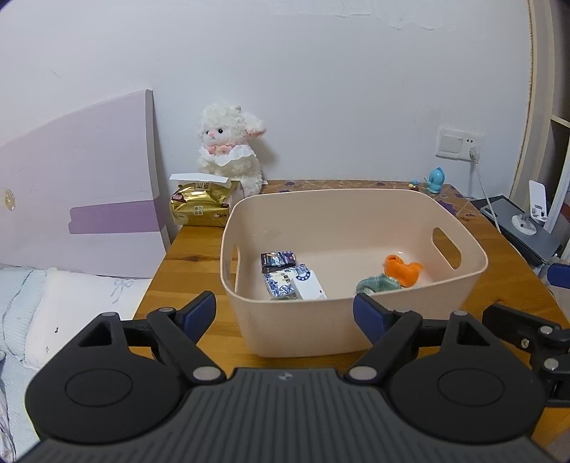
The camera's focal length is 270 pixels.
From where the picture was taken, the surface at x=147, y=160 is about 60.1 centimeters away.
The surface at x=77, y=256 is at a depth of 72.2 centimeters.
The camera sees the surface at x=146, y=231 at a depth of 67.8 centimeters.
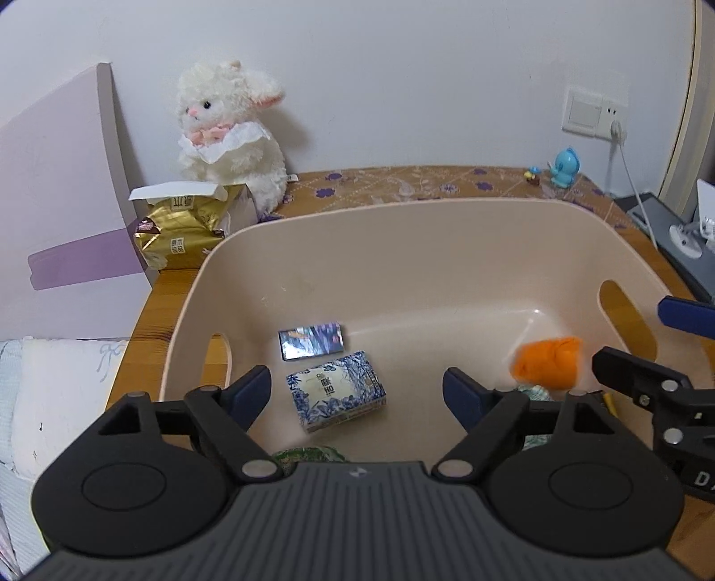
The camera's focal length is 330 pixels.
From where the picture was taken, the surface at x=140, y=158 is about 47.8 centimeters away.
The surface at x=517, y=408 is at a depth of 8.5 centimeters.
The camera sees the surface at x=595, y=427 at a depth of 7.1 centimeters.
